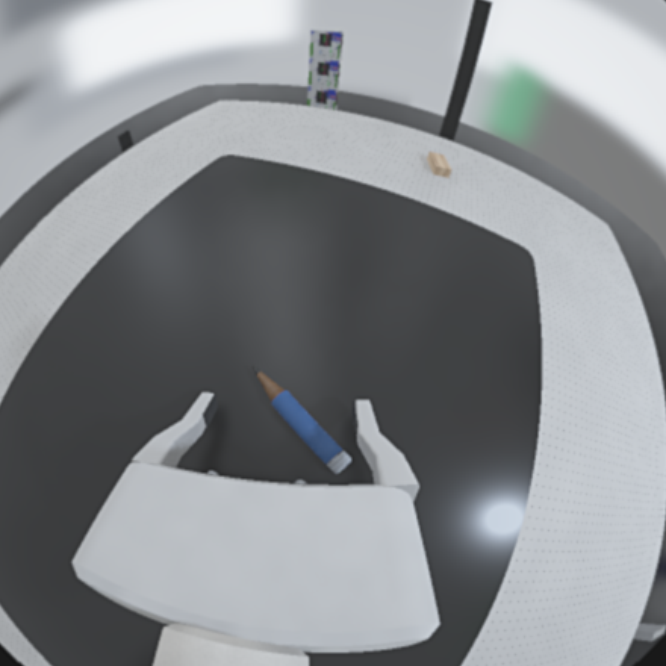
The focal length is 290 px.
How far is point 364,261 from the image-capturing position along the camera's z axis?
0.245 metres

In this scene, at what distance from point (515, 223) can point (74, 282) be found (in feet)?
1.748

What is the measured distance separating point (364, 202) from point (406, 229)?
0.192ft

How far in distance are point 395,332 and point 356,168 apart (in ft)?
0.804

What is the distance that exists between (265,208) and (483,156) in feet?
1.434

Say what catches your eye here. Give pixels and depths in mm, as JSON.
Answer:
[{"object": "block", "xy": [439, 164], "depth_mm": 339}, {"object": "marker", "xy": [304, 426], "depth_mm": 160}]

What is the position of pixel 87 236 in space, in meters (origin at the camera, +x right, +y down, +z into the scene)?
(-0.299, -0.112, 0.244)

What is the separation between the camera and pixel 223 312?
0.208m

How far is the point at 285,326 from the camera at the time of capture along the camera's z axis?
8.15 inches

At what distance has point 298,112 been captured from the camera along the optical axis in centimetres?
44.7

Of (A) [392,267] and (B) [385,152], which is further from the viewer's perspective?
(B) [385,152]

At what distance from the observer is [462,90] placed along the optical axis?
4.035 feet

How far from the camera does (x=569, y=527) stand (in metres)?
0.136

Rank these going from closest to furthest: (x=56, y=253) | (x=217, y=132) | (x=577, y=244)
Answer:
1. (x=56, y=253)
2. (x=577, y=244)
3. (x=217, y=132)

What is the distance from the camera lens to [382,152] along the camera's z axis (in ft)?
1.208

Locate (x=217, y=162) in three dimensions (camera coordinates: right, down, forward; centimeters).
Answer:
(-16.0, -23.3, 32.5)

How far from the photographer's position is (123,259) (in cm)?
22.8

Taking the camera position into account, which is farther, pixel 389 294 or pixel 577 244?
pixel 577 244
